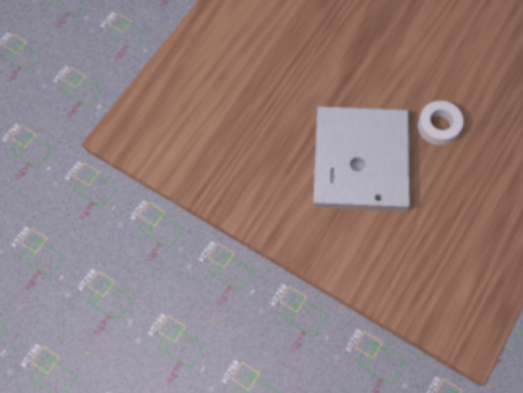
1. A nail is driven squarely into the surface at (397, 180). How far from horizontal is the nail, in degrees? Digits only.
90
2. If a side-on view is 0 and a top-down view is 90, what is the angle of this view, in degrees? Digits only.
69
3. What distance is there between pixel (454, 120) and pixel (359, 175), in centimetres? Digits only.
15.2
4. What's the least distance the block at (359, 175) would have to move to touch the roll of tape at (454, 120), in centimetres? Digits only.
1.7
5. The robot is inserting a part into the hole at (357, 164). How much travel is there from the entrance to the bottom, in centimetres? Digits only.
1.5
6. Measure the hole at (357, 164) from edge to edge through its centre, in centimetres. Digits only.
2.1
